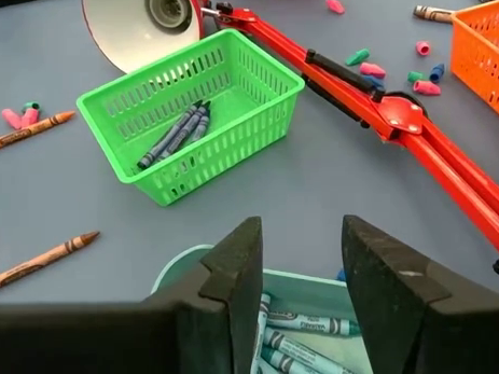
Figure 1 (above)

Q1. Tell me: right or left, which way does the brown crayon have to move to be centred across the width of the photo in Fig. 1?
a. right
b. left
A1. a

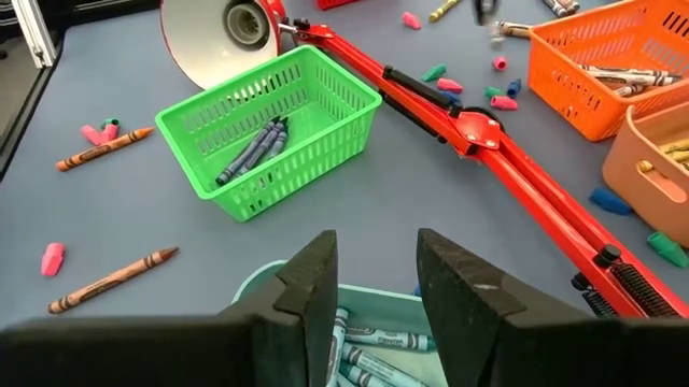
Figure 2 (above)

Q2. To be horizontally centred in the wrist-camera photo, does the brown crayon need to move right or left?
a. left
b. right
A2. b

